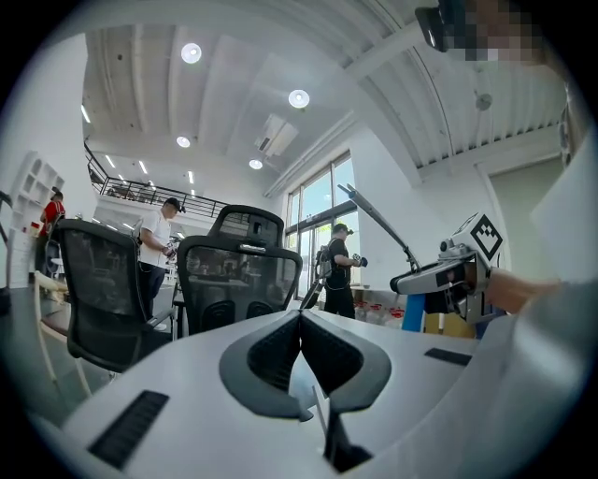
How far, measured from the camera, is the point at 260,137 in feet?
12.889

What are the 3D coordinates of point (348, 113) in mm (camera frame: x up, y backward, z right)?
(3113, -2644, 1218)

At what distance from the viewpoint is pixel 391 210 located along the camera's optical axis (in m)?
2.221

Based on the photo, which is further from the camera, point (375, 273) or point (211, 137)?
point (211, 137)

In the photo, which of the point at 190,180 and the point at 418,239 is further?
the point at 190,180

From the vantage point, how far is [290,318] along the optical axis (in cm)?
9.4

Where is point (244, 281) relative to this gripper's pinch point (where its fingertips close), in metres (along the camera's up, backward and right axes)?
(-0.107, -0.421, -0.226)

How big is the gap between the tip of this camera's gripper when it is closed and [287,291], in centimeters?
56.3

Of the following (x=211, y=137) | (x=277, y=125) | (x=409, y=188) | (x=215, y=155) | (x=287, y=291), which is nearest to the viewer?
(x=287, y=291)

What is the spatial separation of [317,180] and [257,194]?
269.4cm

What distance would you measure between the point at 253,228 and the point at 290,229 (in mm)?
4830

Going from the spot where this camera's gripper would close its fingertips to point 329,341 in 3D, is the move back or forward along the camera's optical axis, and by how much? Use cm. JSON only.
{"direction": "back", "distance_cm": 3.9}

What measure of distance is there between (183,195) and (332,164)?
17.267 ft

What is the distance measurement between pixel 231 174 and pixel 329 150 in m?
3.848

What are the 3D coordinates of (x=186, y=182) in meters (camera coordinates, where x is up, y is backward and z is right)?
(2.146, -4.172, -4.146)

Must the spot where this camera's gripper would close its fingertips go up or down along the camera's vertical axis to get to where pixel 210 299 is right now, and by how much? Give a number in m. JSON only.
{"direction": "down", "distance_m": 0.173}

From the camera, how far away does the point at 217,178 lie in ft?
15.605

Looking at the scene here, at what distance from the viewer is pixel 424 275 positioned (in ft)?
0.486

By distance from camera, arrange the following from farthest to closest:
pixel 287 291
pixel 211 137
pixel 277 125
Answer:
1. pixel 211 137
2. pixel 277 125
3. pixel 287 291

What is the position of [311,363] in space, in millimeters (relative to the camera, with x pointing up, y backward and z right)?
(-90, -84, 9)

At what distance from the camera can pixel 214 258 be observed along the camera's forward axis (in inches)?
18.11

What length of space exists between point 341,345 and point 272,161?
19.007 feet

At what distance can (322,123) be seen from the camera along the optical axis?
10.818 feet

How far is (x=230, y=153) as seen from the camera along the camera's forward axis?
459.4 centimetres

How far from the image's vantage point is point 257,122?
3.425 meters

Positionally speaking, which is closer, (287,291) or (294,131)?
(287,291)

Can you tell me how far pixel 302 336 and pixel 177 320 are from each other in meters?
0.869
